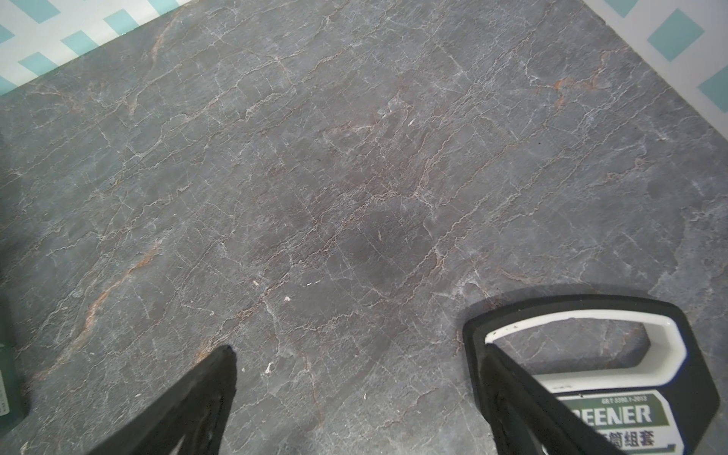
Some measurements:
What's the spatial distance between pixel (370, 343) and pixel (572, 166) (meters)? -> 0.200m
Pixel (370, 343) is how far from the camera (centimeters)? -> 18.4cm
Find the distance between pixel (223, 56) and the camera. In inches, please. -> 11.0in
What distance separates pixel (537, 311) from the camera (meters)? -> 0.162m
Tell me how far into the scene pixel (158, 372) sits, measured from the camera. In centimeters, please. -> 19.8cm
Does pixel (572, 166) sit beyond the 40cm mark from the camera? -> No
